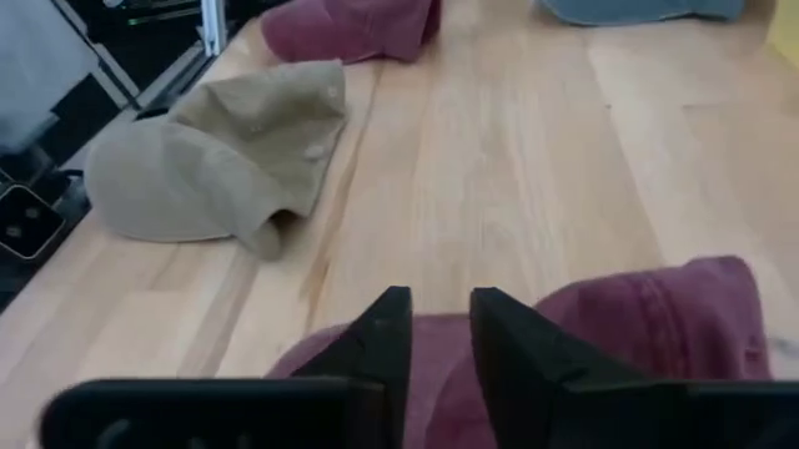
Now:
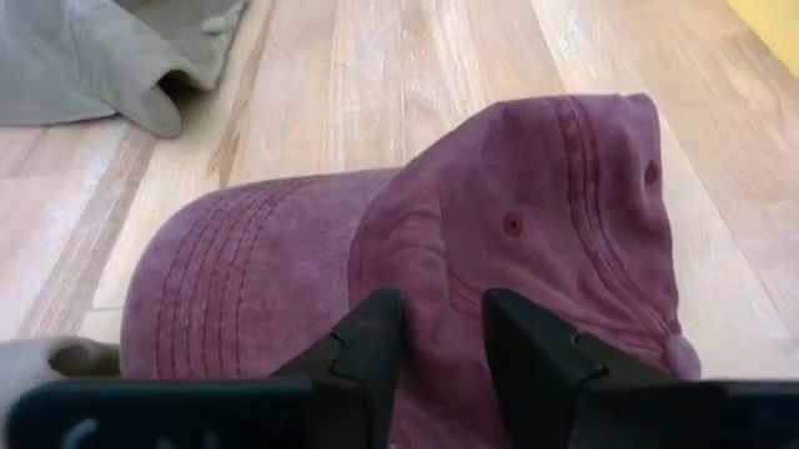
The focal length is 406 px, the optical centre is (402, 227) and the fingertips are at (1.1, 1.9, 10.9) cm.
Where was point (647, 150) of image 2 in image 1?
[743, 324]
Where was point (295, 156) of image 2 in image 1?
[376, 285]
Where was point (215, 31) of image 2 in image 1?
[314, 158]
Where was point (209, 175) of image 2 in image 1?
[300, 300]
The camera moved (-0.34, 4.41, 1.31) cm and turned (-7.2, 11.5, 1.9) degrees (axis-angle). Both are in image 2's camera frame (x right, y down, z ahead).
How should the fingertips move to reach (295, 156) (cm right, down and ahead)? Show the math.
Same point in image 1: (376, 285)
Lens distortion: small
With the camera's turn undone = (376, 285) rotated by (7.2, -11.5, -1.9) degrees = (294, 237)
Disparity in y = 237 - 156 = 81 px
Pixels from centre = 237 - 227 = 10 px
Depth = (focal length × move down - pixels from centre × move ahead) / disparity = (406 × 4.41 - 10 × 1.31) / 81 = (1790.46 - 13.1) / 81 = 1777.36 / 81 = 21.9 cm
Right of the camera = (x - centre x) × depth / focal length = (295 - 402) × 21.9 / 406 = -5.8 cm
Down from the camera = (y - centre y) × depth / focal length = (156 - 227) × 21.9 / 406 = -3.8 cm
Offset = (right, down, depth) - fingertips = (-5.8, -3.8, 21.9) - (1.1, 1.9, 10.9) = (-6.9, -5.7, 11.0) cm
Between the fingers? no
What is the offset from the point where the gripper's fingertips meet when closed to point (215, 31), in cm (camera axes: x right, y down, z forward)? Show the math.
Same point in image 1: (314, 158)
Lens distortion: small
With the camera's turn undone = (314, 158) rotated by (7.2, -11.5, -1.9) degrees = (216, 102)
Disparity in y = 102 - 31 = 71 px
Pixels from centre = 102 - 227 = -125 px
Depth = (focal length × move down - pixels from centre × move ahead) / disparity = (406 × 4.41 - (-125) × 1.31) / 71 = (1790.46 - (-163.75)) / 71 = 1954.21 / 71 = 27.5 cm
Right of the camera ≈ -12.9 cm
Down from the camera ≈ -13.5 cm
Offset = (right, down, depth) - fingertips = (-12.9, -13.5, 27.5) - (1.1, 1.9, 10.9) = (-14.0, -15.4, 16.6) cm
Between the fingers? no
